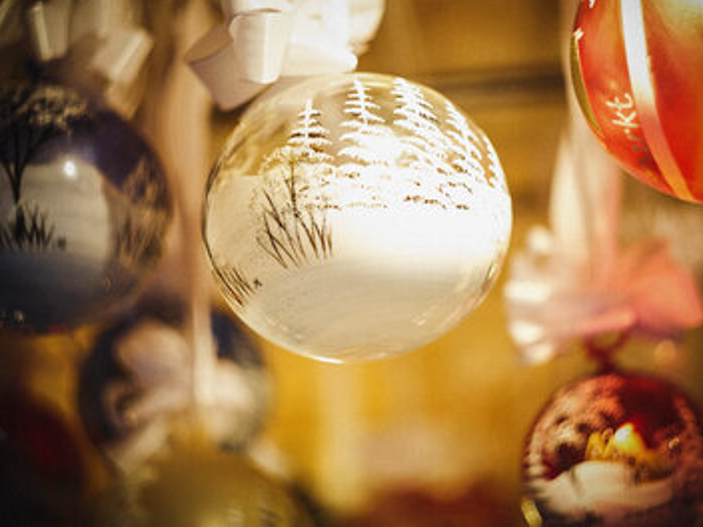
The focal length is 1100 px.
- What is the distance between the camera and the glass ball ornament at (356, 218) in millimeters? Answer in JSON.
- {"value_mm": 284}
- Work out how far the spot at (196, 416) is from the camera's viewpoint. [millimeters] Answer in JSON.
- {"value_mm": 394}
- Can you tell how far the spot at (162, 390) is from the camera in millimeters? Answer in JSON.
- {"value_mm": 422}
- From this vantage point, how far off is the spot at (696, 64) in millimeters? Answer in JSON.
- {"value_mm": 287}
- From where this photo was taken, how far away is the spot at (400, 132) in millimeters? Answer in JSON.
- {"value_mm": 293}
